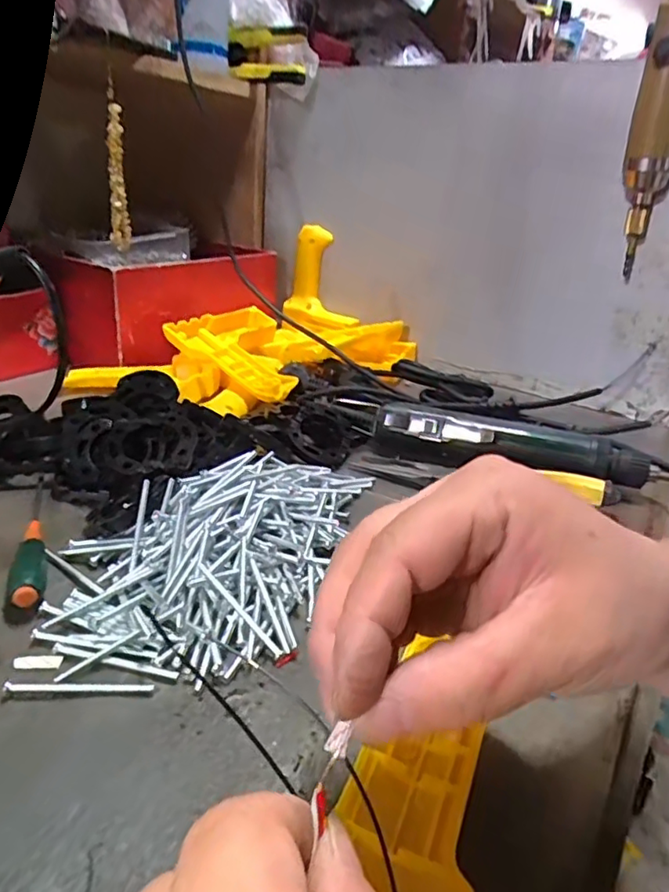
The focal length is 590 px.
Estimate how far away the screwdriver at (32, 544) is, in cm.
34.4
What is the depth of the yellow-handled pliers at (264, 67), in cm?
68.6
